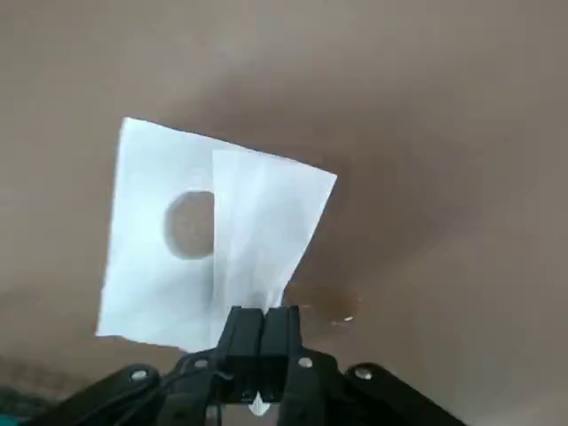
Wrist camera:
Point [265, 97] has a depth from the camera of 159 millimetres.
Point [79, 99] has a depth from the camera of 156 millimetres.
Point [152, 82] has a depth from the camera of 154 millimetres.
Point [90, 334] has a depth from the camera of 201 millimetres.
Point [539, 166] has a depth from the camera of 177 millimetres.
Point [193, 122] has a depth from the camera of 161 millimetres.
